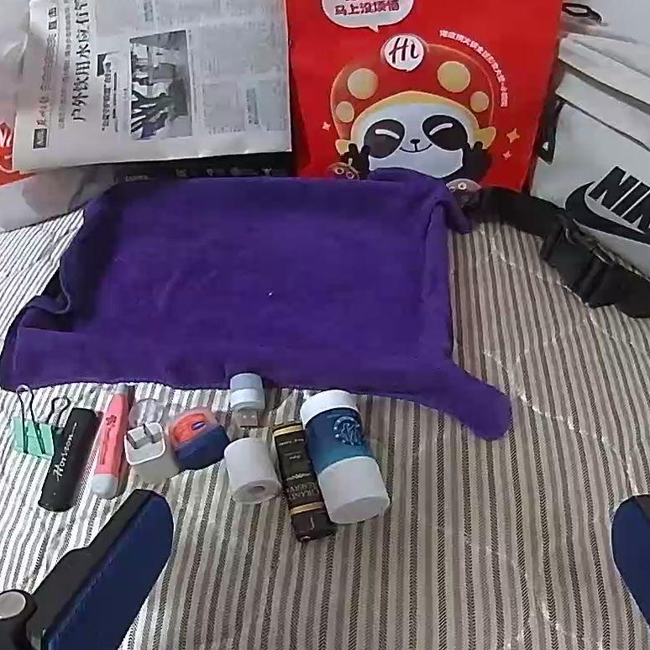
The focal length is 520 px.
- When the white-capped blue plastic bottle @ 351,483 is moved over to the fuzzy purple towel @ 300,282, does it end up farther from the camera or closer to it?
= farther
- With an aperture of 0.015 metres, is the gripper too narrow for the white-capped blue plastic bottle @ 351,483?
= yes
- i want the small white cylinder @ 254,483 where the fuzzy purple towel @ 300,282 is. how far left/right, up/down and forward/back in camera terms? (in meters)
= right 0.004, up 0.130, forward 0.133
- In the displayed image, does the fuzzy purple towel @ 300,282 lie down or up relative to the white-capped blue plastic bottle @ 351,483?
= up
